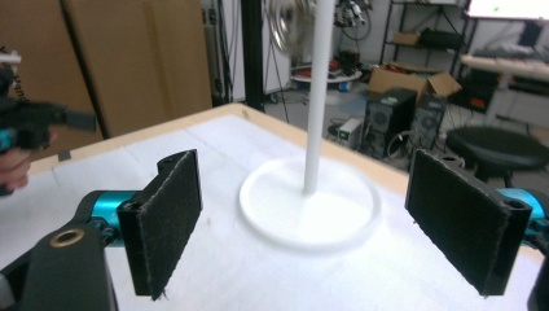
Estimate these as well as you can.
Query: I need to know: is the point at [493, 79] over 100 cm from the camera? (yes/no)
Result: yes
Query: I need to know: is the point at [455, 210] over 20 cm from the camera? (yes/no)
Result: no
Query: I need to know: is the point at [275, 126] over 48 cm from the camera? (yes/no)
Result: yes
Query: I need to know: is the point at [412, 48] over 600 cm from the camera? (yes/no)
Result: no
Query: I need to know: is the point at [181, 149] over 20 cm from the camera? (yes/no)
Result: yes
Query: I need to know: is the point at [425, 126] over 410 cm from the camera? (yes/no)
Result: no
